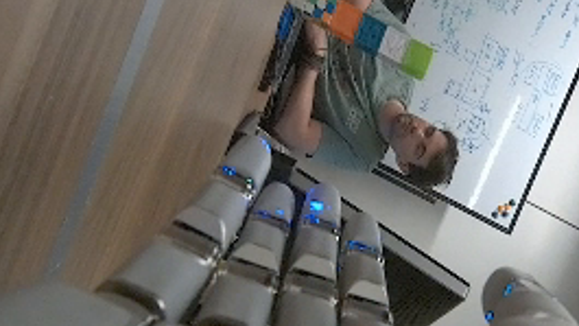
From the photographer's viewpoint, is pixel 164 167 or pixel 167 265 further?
pixel 164 167

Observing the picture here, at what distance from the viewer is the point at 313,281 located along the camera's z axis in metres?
0.13

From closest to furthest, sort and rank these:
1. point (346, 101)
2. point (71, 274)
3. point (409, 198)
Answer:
point (71, 274) → point (346, 101) → point (409, 198)

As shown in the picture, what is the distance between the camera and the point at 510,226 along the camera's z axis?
6.388ft

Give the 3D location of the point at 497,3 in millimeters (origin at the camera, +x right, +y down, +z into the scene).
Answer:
(879, -628, 2026)

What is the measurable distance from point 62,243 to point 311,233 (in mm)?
209

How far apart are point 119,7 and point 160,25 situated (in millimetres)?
48

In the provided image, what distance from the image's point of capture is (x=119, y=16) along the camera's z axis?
0.28 m

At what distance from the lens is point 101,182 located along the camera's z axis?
0.33 metres

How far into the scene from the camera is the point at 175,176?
0.45m

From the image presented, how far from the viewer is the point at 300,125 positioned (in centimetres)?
162.7

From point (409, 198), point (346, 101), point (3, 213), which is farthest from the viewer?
point (409, 198)

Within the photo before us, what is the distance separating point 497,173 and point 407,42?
1.17 m

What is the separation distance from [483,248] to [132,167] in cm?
208.1

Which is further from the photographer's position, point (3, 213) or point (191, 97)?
point (191, 97)

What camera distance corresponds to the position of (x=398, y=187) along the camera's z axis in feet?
7.25

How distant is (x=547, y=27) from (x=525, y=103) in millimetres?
310

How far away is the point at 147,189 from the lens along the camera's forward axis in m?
0.40

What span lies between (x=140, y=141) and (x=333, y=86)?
4.526 feet

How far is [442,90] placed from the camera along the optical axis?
80.55 inches

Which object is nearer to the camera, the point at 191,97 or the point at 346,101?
the point at 191,97

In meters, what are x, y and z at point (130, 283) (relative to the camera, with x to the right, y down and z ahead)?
(-0.029, 0.022, 0.101)

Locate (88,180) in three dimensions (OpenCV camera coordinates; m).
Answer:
(-0.108, 0.012, 0.314)
